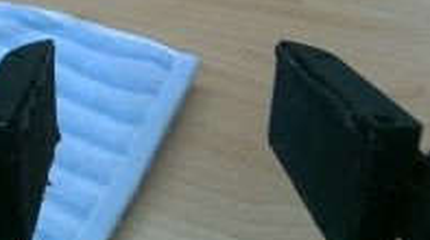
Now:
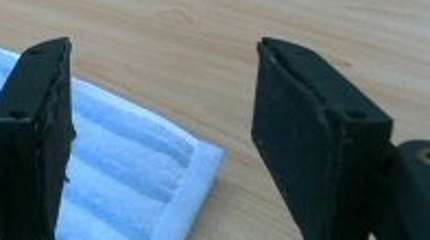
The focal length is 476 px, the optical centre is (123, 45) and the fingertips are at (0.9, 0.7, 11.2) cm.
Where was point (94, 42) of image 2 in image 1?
[92, 1]
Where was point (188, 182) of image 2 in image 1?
[172, 80]
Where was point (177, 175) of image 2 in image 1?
[163, 76]
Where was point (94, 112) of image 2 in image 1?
[95, 42]
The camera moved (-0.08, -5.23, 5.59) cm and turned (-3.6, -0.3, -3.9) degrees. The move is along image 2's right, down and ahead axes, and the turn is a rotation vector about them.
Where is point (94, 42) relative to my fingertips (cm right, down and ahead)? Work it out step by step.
Match in image 1: (92, 1)
Lens distortion: small
Corrected for the turn = (92, 1) rotated by (3.6, 0.3, 3.9) degrees = (98, -31)
Parallax in y = -31 − 42 = -73 px
Pixels from centre = -31 − 45 = -76 px
Depth = (focal length × move down − pixels from centre × move ahead) / parallax = (476 × (-5.23) − (-76) × 5.59) / (-73) = (-2489.48 − (-424.84)) / (-73) = -2064.64 / (-73) = 28.3 cm
Right of the camera = (x − centre x) × depth / focal length = (94 − 123) × 28.3 / 476 = -1.7 cm
Down from the camera = (y − centre y) × depth / focal length = (42 − 45) × 28.3 / 476 = -0.2 cm
Offset = (right, down, depth) − fingertips = (-1.7, -0.2, 28.3) − (0.9, 0.7, 11.2) = (-2.6, -0.9, 17.1) cm
If I closed now, would that point be between the fingertips? no
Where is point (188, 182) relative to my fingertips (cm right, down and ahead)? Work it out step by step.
Match in image 1: (172, 80)
Lens distortion: small
Corrected for the turn = (172, 80) rotated by (3.6, 0.3, 3.9) degrees = (173, 53)
Parallax in y = 53 − 182 = -129 px
Pixels from centre = 53 − 45 = 8 px
Depth = (focal length × move down − pixels from centre × move ahead) / parallax = (476 × (-5.23) − 8 × 5.59) / (-129) = (-2489.48 − 44.72) / (-129) = -2534.2 / (-129) = 19.6 cm
Right of the camera = (x − centre x) × depth / focal length = (188 − 123) × 19.6 / 476 = 2.7 cm
Down from the camera = (y − centre y) × depth / focal length = (182 − 45) × 19.6 / 476 = 5.6 cm
Offset = (right, down, depth) − fingertips = (2.7, 5.6, 19.6) − (0.9, 0.7, 11.2) = (1.8, 4.9, 8.4) cm
If I closed now, would that point be between the fingertips? no
